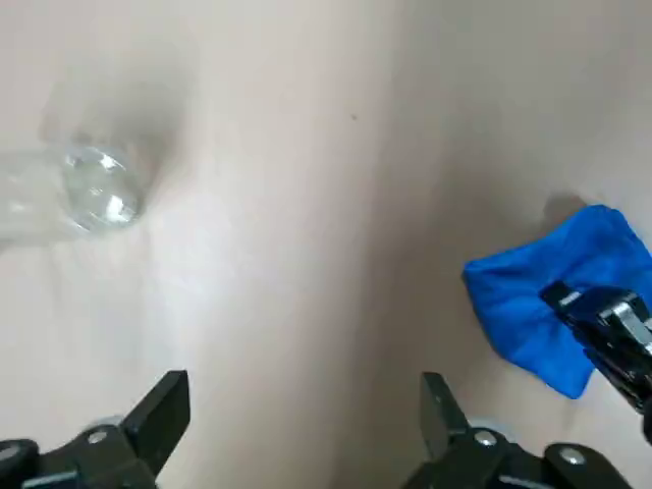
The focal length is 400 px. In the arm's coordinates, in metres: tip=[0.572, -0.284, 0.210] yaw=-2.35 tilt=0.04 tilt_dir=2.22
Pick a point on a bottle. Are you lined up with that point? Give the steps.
Bottle: pixel (64, 193)
Spot straight below the gripper: (323, 267)
Offset right in the picture ≈ -0.238 m
Offset up in the picture ≈ 0.070 m
Picture right, in the arm's axes = (cos(yaw), sin(yaw)) = (cos(-2.35), sin(-2.35)) = (-0.703, -0.711)
Picture up, in the arm's axes = (-sin(yaw), cos(yaw)) = (0.711, -0.703)
Move = offset right · picture right + offset up · picture up = -0.238 · (-0.703, -0.711) + 0.070 · (0.711, -0.703) = (0.217, 0.120) m
New position = tip + move = (0.572, -0.284) + (0.217, 0.120) = (0.789, -0.164) m
Length of the move = √(0.217² + 0.120²) = 0.248 m
Lined up (within 0.02 m)? 0.248 ≥ 0.02, so no
